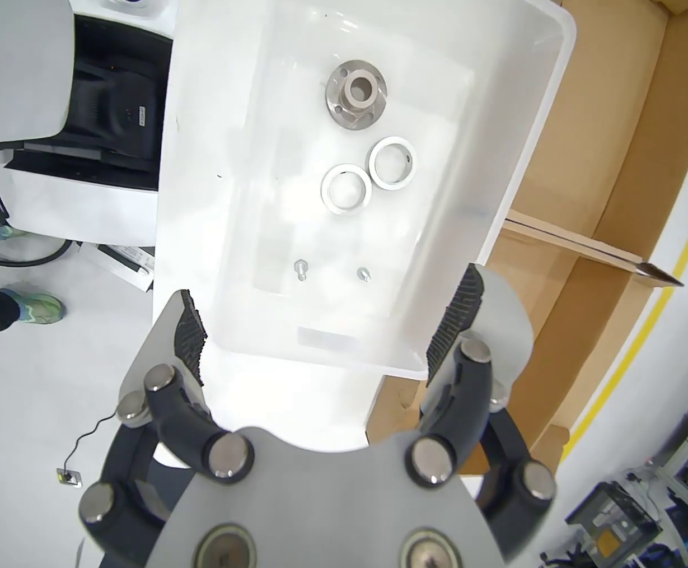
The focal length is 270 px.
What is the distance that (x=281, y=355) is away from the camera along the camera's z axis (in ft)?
0.705

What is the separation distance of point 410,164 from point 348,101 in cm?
8.2

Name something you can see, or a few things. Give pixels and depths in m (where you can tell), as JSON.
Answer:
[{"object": "hub", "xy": [355, 94], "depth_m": 0.229}, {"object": "rings", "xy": [346, 187]}, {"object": "bolts", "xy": [299, 267], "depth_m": 0.289}]

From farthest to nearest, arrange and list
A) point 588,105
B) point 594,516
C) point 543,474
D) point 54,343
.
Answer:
1. point 594,516
2. point 54,343
3. point 588,105
4. point 543,474

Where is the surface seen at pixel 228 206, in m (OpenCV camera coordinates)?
(-0.117, -0.075, 0.257)

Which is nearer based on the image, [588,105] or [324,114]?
[324,114]

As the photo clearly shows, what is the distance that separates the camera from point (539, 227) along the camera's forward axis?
244 millimetres

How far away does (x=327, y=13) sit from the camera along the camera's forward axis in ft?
0.700

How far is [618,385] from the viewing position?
1577 millimetres

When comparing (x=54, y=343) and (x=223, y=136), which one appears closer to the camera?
(x=223, y=136)

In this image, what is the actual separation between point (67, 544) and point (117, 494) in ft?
8.638

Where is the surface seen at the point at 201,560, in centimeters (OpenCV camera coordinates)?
(-2.5, 4.9, 4.4)

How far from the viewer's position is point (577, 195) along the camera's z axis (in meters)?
0.312

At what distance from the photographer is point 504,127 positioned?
0.694ft

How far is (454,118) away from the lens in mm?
259

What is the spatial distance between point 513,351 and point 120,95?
2.551 feet

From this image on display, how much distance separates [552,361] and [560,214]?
192mm

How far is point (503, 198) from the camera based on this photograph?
0.654ft
